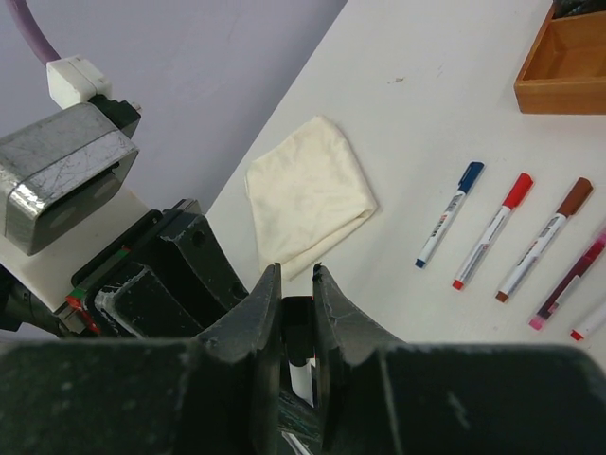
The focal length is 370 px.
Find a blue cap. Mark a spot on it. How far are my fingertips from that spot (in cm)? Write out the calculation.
Where the fingertips would meet: at (298, 270), depth ~ 14.9 cm
Blue cap: at (474, 170), depth ~ 41.9 cm
Forward = object depth - fingertip depth = 41.9 - 14.9 = 27.0 cm
Right of the fingertips ~ 19.8 cm
Down from the fingertips ~ -8.4 cm
Straight-line distance = sqrt(forward**2 + right**2 + down**2) = sqrt(27.0**2 + 19.8**2 + (-8.4)**2) = 34.5 cm
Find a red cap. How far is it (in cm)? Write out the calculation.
Pixel: (523, 185)
Edge pixels: (509, 206), (529, 175)
Size in the image = sqrt((529 - 509)**2 + (206 - 175)**2) = 37 px
Physical size ~ 3.8 cm
Depth = focal length * physical size / size in the image = 370 * 3.8 / 37 = 38.0 cm
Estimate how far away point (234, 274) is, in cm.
17.8
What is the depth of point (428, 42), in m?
0.575
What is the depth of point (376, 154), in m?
0.534
